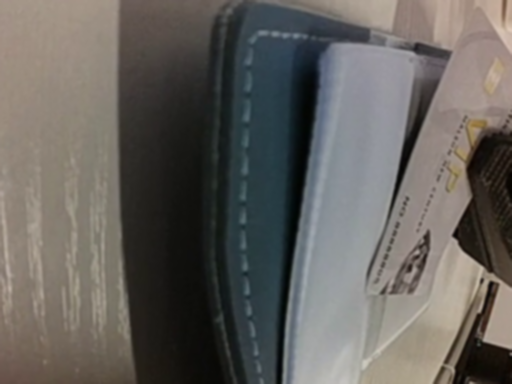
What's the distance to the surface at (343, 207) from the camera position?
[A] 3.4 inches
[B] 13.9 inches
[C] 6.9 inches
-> A
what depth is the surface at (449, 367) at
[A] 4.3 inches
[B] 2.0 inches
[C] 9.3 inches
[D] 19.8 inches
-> D
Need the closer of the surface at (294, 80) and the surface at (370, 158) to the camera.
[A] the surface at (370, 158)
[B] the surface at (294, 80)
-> B
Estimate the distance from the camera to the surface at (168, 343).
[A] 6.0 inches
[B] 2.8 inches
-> B
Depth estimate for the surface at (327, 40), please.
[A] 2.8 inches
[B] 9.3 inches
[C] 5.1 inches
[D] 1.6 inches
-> A
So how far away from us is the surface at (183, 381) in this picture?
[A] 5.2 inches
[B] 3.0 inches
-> B
